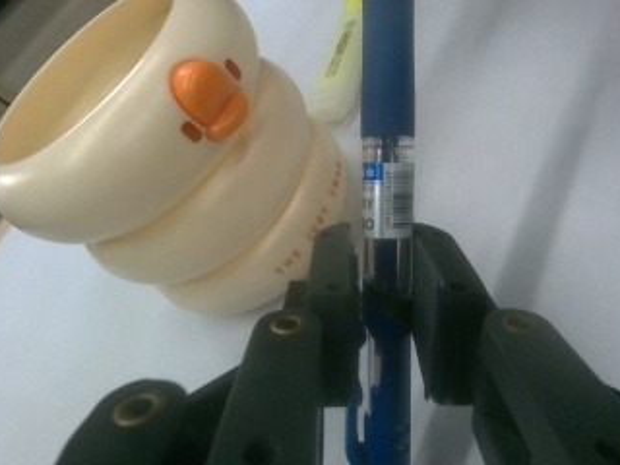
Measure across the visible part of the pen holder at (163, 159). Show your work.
Real span ≈ 9.2 cm
Edge pixels: (105, 266), (257, 46)
Apparent span = sqrt((257 - 105)^2 + (266 - 46)^2) = 267 px
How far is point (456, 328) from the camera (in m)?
0.075
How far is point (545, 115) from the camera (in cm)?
16.5
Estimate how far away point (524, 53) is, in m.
0.186
